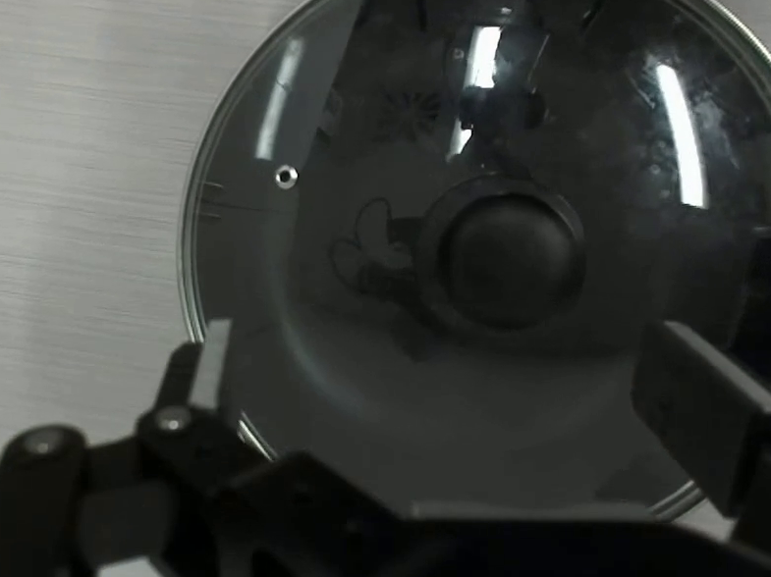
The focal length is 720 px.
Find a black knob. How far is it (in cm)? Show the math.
Location: (511, 250)
Opposite edges: (449, 296), (569, 224)
Apparent size = sqrt((569 - 449)^2 + (296 - 224)^2) = 140 px
True size: about 4.5 cm
Distance = focal length * true size / apparent size = 720 * 4.5 / 140 = 23.1 cm
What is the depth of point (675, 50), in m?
0.270
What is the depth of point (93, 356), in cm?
42.5
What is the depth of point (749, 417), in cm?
12.5
